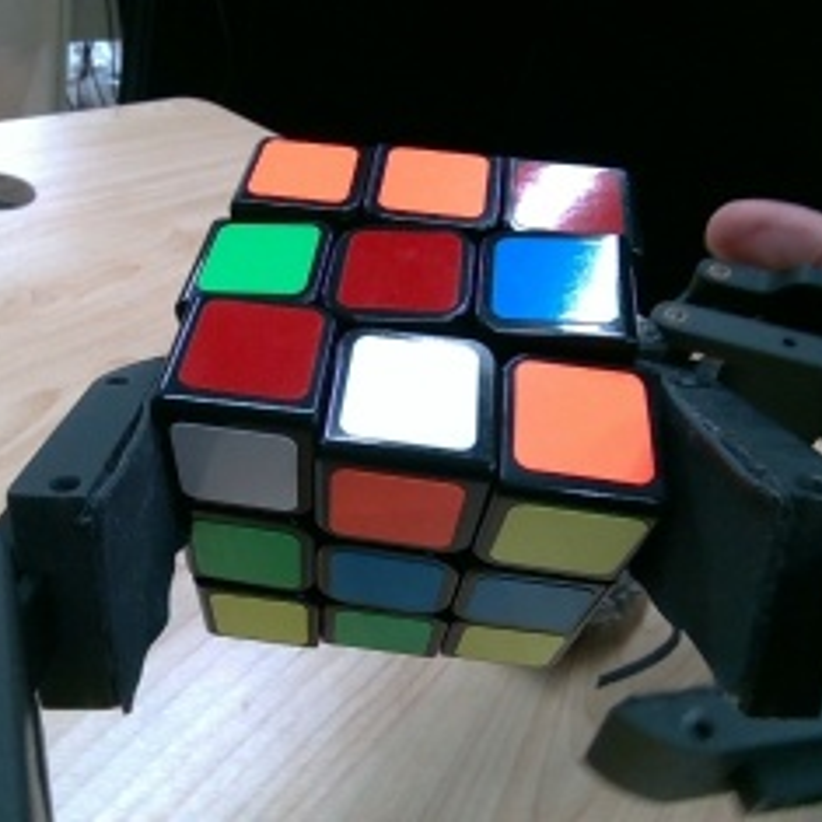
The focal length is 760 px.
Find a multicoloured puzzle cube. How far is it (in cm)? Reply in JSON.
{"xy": [407, 411], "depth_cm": 9.0}
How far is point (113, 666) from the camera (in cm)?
7.9
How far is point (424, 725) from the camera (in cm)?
21.8
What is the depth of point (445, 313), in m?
0.098
